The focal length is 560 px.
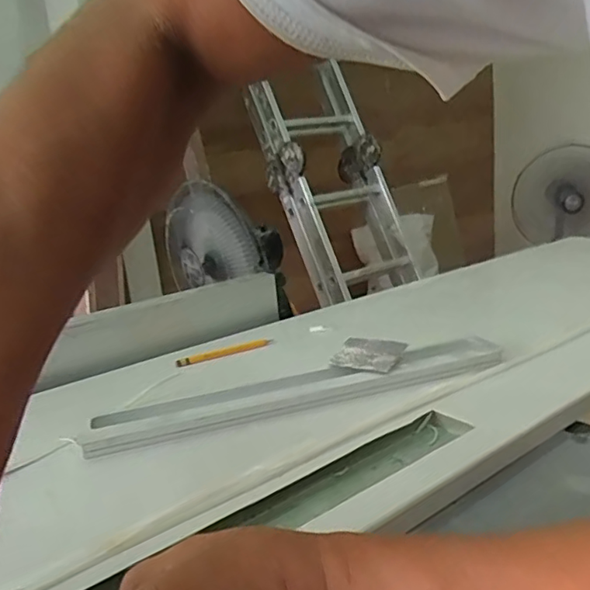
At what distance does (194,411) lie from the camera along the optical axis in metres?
0.487

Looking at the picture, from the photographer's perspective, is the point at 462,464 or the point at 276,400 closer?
the point at 462,464

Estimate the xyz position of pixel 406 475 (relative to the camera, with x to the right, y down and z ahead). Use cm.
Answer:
(7.7, 12.5, 39.2)

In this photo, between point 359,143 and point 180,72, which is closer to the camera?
point 180,72

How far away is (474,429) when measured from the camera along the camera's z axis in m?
0.441

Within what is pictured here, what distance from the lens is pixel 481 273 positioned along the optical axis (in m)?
0.947

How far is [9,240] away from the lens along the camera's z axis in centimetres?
20.5

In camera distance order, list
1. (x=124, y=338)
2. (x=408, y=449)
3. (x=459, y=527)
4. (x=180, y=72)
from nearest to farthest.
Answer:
(x=180, y=72) → (x=459, y=527) → (x=408, y=449) → (x=124, y=338)

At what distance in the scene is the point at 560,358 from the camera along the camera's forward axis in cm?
56.2

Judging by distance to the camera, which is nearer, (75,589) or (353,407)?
(75,589)

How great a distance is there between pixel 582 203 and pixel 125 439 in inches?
99.62

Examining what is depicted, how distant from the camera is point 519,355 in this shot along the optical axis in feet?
1.853

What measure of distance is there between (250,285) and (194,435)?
1.062 feet

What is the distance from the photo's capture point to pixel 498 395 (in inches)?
19.54

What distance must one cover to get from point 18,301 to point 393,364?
0.386 metres

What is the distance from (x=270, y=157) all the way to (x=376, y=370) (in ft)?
4.629

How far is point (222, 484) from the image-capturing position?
1.279 feet

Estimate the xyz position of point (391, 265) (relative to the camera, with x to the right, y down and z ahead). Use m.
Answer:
(0.315, -0.097, 1.840)

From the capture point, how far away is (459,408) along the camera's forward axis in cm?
47.3

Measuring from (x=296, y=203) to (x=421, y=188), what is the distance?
1170 millimetres

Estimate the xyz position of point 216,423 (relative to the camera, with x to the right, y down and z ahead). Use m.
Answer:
(-0.066, 0.109, 0.478)

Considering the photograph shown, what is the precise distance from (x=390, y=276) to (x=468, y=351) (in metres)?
1.291

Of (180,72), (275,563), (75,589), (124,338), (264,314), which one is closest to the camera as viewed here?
(180,72)
